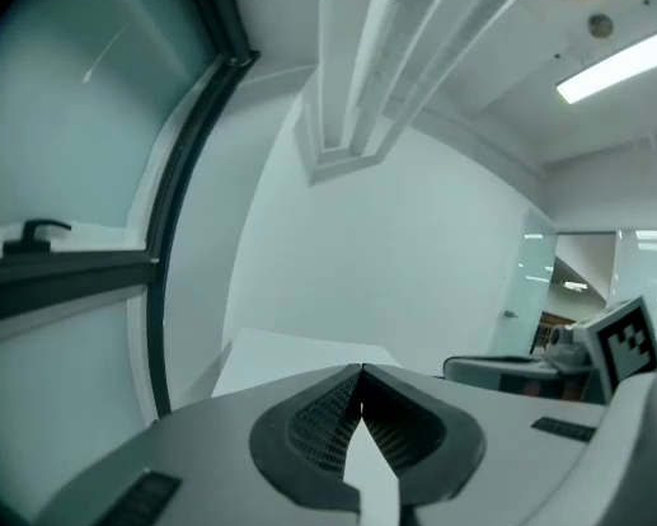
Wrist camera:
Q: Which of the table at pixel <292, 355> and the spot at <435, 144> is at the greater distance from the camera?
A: the spot at <435, 144>
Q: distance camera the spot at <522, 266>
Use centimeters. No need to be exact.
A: 154 cm
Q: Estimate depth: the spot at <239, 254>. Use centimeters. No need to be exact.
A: 61 cm
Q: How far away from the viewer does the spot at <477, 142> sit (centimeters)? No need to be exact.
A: 153 cm
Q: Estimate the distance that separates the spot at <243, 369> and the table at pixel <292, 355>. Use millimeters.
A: 169 mm
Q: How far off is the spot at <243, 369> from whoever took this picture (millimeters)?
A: 449 mm
